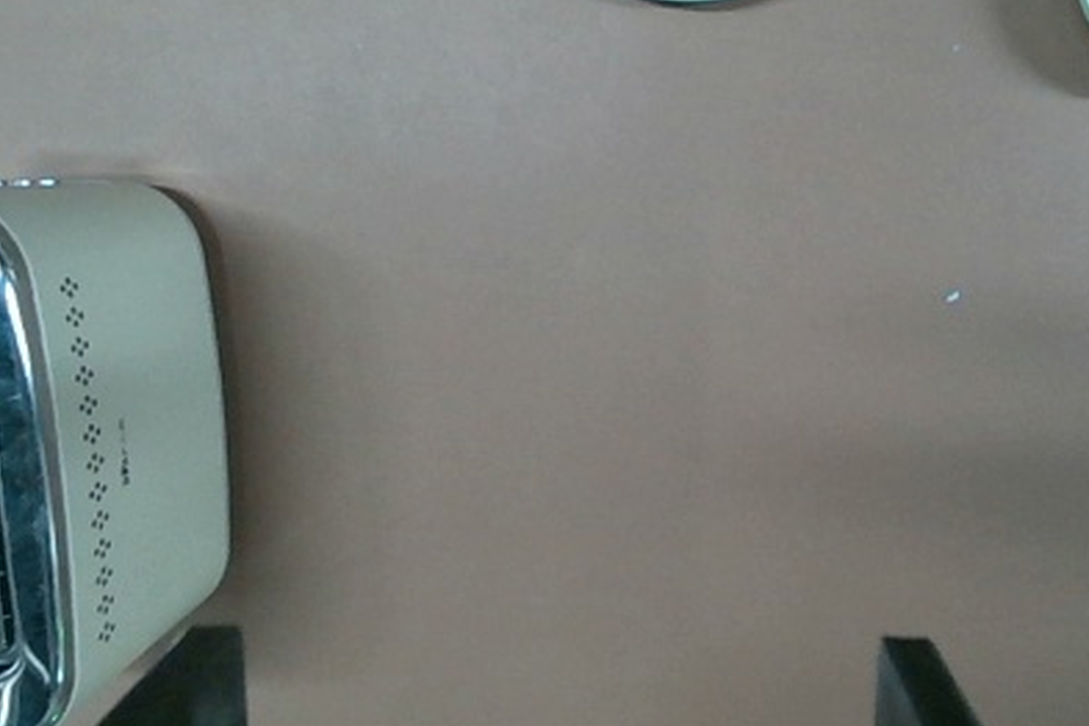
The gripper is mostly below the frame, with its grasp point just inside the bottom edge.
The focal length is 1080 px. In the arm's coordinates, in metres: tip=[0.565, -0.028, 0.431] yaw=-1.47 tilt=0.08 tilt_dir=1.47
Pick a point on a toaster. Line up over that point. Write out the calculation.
Toaster: pixel (15, 444)
Going straight down, the gripper lands at: (674, 345)
Offset right in the picture ≈ -0.272 m
Offset up in the picture ≈ -0.019 m
Picture right, in the arm's axes = (cos(yaw), sin(yaw)) = (cos(-1.47), sin(-1.47)) = (0.101, -0.995)
Picture up, in the arm's axes = (-sin(yaw), cos(yaw)) = (0.995, 0.101)
Move = offset right × picture right + offset up × picture up = -0.272 × (0.101, -0.995) + (-0.019) × (0.995, 0.101) = (-0.046, 0.269) m
Target = tip + move = (0.565, -0.028) + (-0.046, 0.269) = (0.519, 0.241) m
Distance to move = √((-0.046)² + 0.269²) = 0.273 m
Lined up before moving (within 0.02 m)? 0.273 ≥ 0.02, so no
